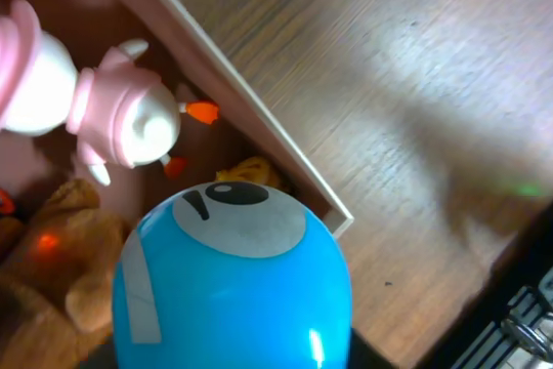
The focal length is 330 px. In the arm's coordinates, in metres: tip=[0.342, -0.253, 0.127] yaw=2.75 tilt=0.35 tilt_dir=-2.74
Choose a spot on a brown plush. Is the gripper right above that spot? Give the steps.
Brown plush: pixel (23, 318)
Where the gripper would land: (185, 194)
Offset right in the picture ≈ -0.074 m
Offset up in the picture ≈ -0.026 m
Picture right, in the arm's axes = (cos(yaw), sin(yaw)) = (cos(2.75), sin(2.75)) = (-0.924, 0.382)
Picture up, in the arm's axes = (-sin(yaw), cos(yaw)) = (-0.382, -0.924)
Move = offset right × picture right + offset up × picture up = -0.074 × (-0.924, 0.382) + (-0.026) × (-0.382, -0.924) = (0.078, -0.004) m
Target = tip + move = (0.342, -0.253) + (0.078, -0.004) = (0.420, -0.257) m
Length of the move = √(0.078² + (-0.004)²) = 0.078 m
Lined up (within 0.02 m)? 0.078 ≥ 0.02, so no
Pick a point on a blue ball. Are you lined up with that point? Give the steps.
Blue ball: pixel (231, 290)
Where the gripper would land: (185, 194)
Offset right in the picture ≈ -0.007 m (measured in the arm's xy plane; from this camera angle, the point appears right of the landing spot)
Offset up in the picture ≈ 0.021 m (measured in the arm's xy plane; from this camera angle, the point appears below the landing spot)
Picture right, in the arm's axes = (cos(yaw), sin(yaw)) = (cos(2.75), sin(2.75)) = (-0.924, 0.382)
Picture up, in the arm's axes = (-sin(yaw), cos(yaw)) = (-0.382, -0.924)
Move = offset right × picture right + offset up × picture up = -0.007 × (-0.924, 0.382) + 0.021 × (-0.382, -0.924) = (-0.002, -0.022) m
Target = tip + move = (0.342, -0.253) + (-0.002, -0.022) = (0.340, -0.275) m
Length of the move = √((-0.002)² + (-0.022)²) = 0.022 m
Lined up (within 0.02 m)? 0.022 ≥ 0.02, so no
